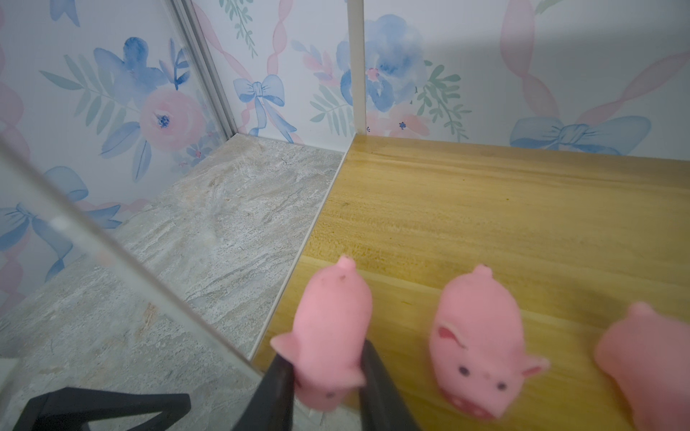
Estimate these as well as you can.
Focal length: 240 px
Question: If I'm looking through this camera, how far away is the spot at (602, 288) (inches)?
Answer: Around 4.6 in

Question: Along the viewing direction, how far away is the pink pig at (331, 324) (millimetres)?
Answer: Around 84 mm

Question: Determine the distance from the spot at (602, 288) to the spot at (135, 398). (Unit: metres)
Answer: Around 0.277 m

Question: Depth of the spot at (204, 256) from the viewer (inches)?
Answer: Around 14.4 in

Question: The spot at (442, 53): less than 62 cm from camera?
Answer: Yes

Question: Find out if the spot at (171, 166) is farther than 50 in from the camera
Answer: No

